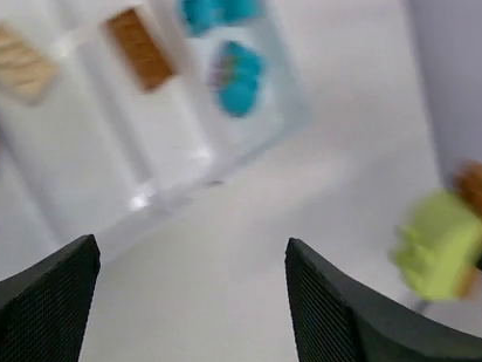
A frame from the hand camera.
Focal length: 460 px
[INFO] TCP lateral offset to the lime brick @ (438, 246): Right: 11.7 centimetres.
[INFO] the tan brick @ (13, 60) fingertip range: 24.9 centimetres.
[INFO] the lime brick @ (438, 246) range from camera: 22.1 centimetres.
